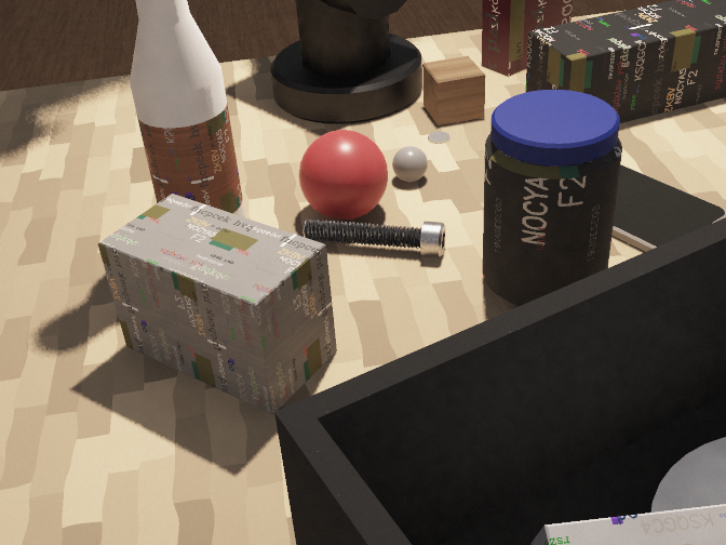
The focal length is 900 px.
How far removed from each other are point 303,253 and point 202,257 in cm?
5.8

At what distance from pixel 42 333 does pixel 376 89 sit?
36.4cm

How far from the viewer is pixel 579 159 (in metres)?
0.52

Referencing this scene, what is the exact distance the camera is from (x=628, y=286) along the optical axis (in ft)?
1.35

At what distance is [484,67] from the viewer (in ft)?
2.94

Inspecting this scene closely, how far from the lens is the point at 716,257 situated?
438 millimetres

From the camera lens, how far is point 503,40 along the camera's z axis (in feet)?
2.82

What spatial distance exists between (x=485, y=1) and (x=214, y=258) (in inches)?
18.50

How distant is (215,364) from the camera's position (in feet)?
1.74

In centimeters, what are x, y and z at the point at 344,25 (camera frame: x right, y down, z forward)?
(-1.7, -21.6, 79.0)

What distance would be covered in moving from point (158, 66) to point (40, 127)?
0.35 meters

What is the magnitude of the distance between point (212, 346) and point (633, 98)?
44.8 cm

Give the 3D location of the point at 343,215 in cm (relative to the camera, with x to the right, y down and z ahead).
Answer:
(-1.5, -4.2, 66.4)

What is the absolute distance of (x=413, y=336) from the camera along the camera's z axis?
573 mm

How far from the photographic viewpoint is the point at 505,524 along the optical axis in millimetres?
449

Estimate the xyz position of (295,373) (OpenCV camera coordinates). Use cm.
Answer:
(-4.0, 5.9, 53.1)

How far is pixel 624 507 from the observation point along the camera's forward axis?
45.4cm
